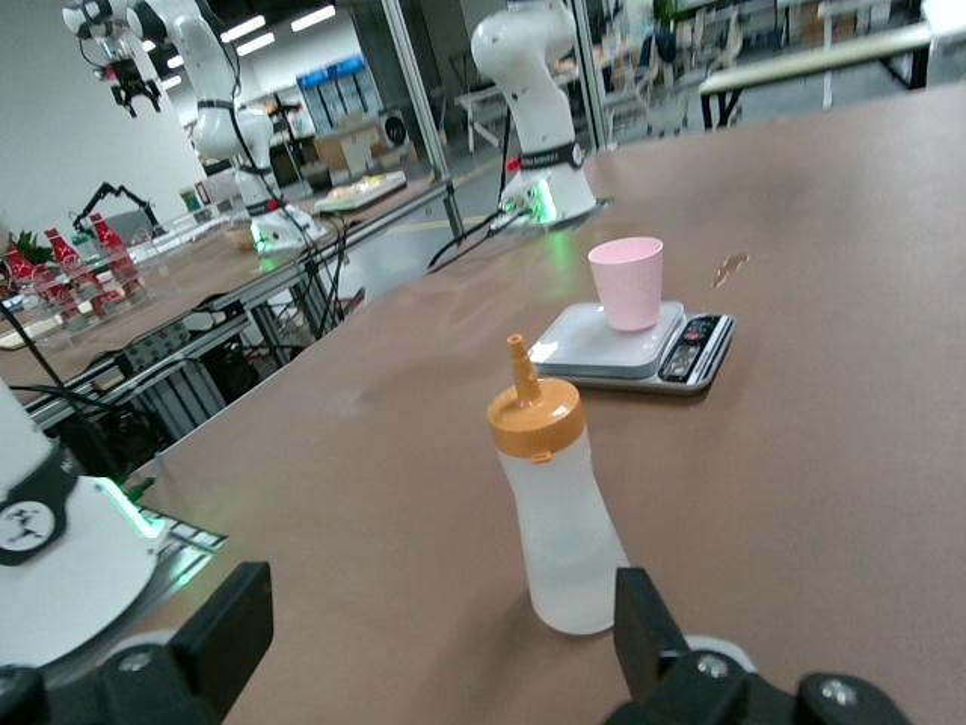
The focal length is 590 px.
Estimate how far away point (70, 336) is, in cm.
152.9
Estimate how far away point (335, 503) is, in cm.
56.3
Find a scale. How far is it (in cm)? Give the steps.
Position in the image: (672, 358)
Endpoints: (541, 336), (725, 353)
Size in the image = sqrt((725 - 541)^2 + (353 - 336)^2) = 185 px
True size ≈ 20.2 cm
Depth = focal length * true size / size in the image = 590 * 20.2 / 185 = 64.4 cm
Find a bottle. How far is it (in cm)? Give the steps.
Position in the image: (575, 555)
Endpoints: (513, 494), (593, 475)
Size in the image = sqrt((593 - 513)^2 + (494 - 475)^2) = 82 px
True size ≈ 4.7 cm
Depth = focal length * true size / size in the image = 590 * 4.7 / 82 = 33.8 cm
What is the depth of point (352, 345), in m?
0.914
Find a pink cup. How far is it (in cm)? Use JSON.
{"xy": [625, 265], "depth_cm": 57.8}
